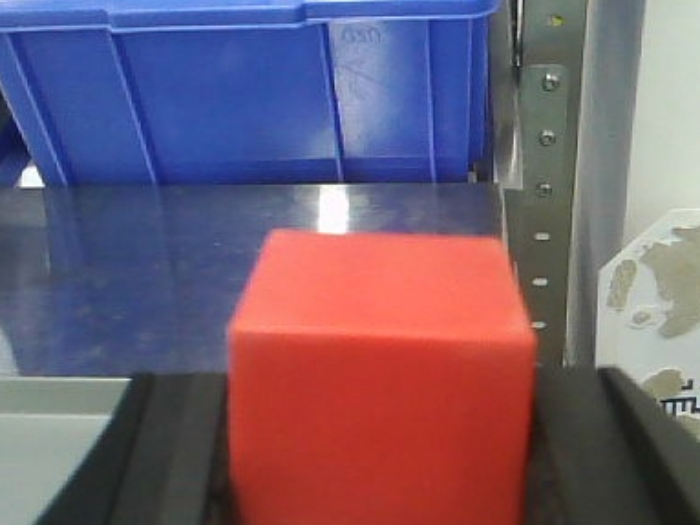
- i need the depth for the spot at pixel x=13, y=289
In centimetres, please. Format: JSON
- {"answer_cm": 53.6}
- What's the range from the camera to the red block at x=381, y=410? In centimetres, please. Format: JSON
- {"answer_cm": 9.8}
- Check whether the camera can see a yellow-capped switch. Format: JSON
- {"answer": false}
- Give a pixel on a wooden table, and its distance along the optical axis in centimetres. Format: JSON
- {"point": null, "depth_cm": null}
